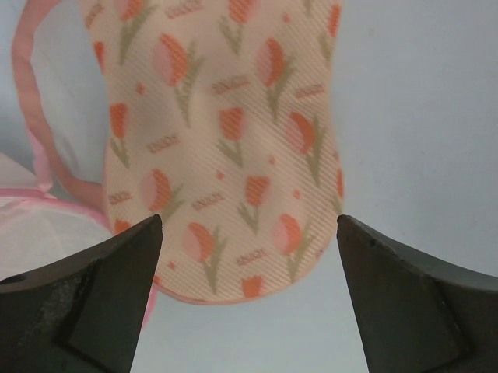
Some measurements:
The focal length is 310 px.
> To come at the pink strap near (87, 192) from its side facing the gripper, should you approach it from its right or left, in the camera's view?
right
> Scanning the image from right to left, would you reach the pink strap near (87, 192) before or after the gripper?
after
